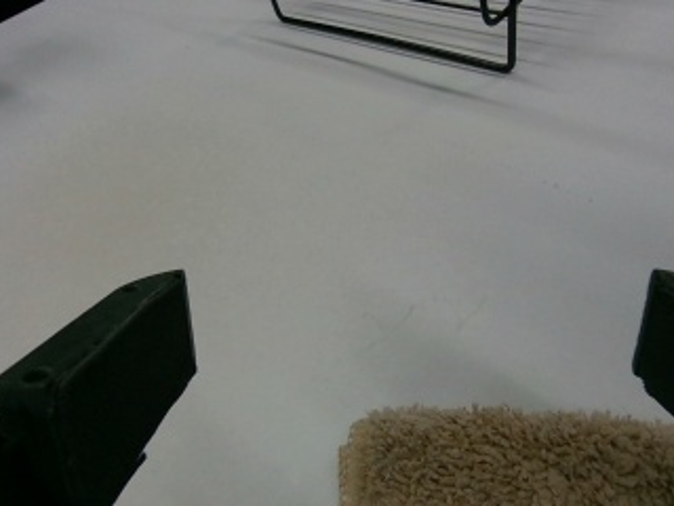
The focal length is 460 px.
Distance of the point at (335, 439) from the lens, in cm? 14.5 centimetres
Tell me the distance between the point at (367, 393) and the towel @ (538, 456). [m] 0.055 metres
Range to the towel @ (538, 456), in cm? 12.3 centimetres
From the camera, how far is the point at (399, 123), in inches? 9.4 inches
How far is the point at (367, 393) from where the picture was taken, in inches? 6.0 inches
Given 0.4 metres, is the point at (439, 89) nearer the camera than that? yes
